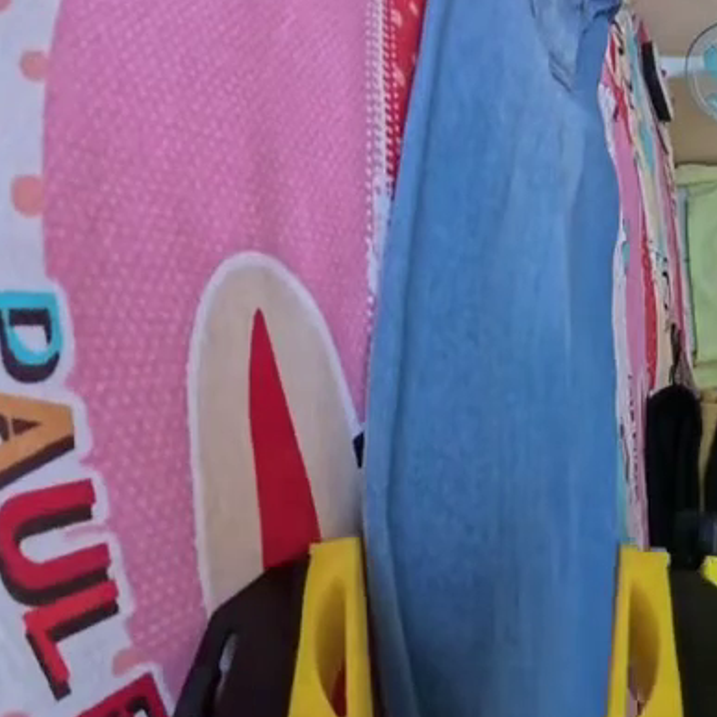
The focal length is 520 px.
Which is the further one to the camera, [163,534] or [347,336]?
[347,336]

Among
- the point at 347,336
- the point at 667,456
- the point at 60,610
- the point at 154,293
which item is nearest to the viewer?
the point at 60,610

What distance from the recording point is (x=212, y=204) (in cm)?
12.4

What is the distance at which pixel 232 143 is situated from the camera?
12.9 cm

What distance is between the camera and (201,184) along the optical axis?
12.2cm

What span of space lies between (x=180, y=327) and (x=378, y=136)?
102mm

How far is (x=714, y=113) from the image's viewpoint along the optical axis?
1217mm

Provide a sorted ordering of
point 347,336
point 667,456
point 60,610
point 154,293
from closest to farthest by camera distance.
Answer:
point 60,610
point 154,293
point 347,336
point 667,456

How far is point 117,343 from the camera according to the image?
101 mm

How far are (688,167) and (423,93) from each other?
249.3 centimetres

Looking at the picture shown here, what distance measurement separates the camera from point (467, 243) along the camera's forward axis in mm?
201

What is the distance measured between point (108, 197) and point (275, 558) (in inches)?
3.54

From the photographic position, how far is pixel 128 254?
10.6cm

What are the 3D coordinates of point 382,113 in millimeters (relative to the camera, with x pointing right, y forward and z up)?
(4, 181, 86)

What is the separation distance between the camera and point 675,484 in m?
0.623

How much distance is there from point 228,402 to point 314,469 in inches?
1.29

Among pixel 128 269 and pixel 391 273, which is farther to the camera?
pixel 391 273

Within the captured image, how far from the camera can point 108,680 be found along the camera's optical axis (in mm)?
83

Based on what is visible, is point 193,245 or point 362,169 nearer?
point 193,245

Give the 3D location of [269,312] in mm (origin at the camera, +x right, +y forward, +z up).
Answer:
(-22, 137, 12)

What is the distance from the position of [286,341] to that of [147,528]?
60 mm

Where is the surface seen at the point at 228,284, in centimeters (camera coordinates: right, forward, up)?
(-3.0, 12.7, 1.8)

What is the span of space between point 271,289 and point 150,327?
0.037 meters
